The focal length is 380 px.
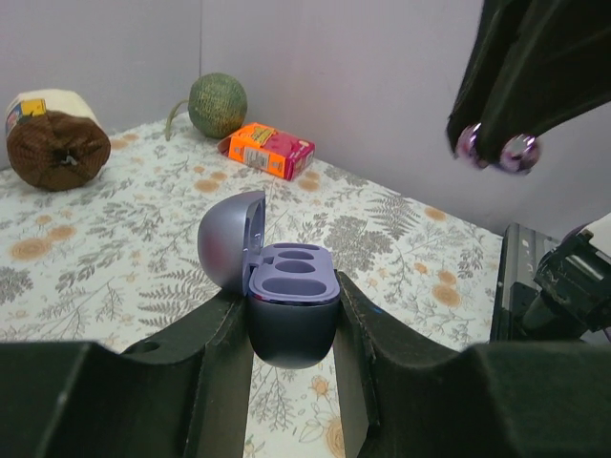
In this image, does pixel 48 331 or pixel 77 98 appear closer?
pixel 48 331

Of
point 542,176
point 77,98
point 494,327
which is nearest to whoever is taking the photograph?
point 494,327

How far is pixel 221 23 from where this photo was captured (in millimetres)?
787

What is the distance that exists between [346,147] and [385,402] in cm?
75.8

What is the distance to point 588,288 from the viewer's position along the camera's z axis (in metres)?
0.382

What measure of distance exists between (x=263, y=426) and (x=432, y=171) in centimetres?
57.2

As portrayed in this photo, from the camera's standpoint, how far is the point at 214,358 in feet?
0.238

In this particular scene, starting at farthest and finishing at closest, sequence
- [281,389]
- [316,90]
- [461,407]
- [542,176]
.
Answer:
[316,90] → [542,176] → [281,389] → [461,407]

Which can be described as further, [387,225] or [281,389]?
[387,225]

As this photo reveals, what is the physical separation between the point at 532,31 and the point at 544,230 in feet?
2.244

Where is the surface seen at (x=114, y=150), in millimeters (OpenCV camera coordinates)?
(-324, -145, 656)

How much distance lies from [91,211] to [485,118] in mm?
519

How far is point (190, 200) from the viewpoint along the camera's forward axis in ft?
1.888

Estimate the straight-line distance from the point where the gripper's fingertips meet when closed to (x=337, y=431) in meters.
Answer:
0.251

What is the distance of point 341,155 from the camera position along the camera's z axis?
798 mm

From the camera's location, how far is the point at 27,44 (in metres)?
0.539

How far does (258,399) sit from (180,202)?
331 mm

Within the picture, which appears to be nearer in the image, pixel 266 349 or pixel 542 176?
pixel 266 349

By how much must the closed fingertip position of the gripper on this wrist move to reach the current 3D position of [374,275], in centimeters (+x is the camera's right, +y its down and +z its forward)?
(10.8, 4.1, 37.1)

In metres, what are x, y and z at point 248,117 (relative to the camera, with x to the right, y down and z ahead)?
(-0.114, -0.265, 0.864)

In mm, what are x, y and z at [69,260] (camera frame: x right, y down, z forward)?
(-269, 33, 436)

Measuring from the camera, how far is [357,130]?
0.757 metres

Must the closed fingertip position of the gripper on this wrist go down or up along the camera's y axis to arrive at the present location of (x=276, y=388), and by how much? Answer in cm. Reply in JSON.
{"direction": "down", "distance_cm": 13.2}

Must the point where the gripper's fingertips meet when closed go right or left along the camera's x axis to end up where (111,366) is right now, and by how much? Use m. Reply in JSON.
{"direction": "left", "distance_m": 0.019}

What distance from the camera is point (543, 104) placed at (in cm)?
13.3

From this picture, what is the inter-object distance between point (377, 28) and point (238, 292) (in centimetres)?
67.9

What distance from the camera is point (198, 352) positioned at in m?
0.069
